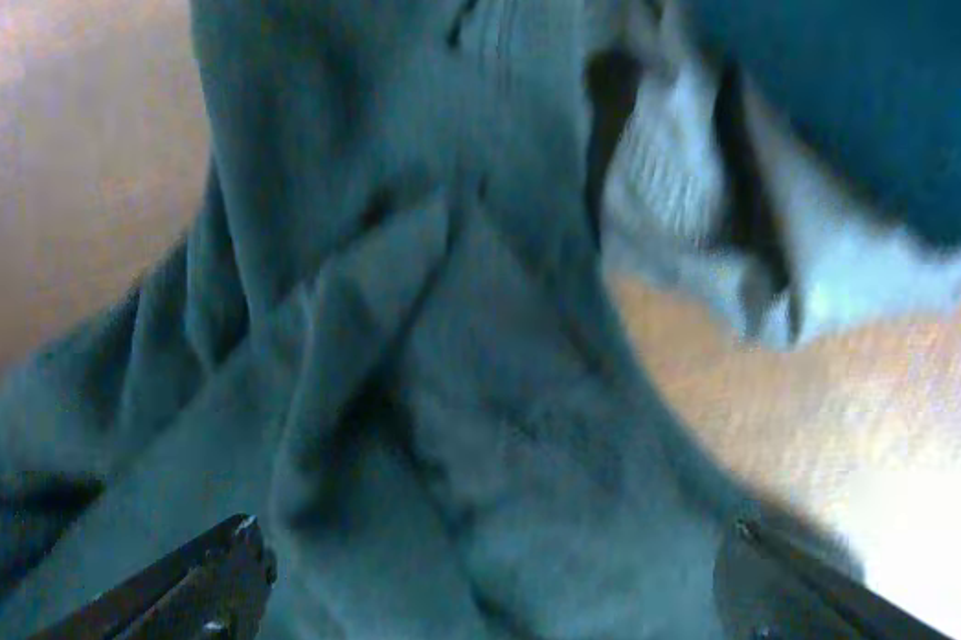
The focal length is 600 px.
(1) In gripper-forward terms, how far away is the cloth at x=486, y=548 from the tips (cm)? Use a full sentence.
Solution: Only counting the approach direction, the cloth at x=486, y=548 is forward of the fingertip plane by 4.6 cm.
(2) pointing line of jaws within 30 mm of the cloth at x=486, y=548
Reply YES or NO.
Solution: NO.
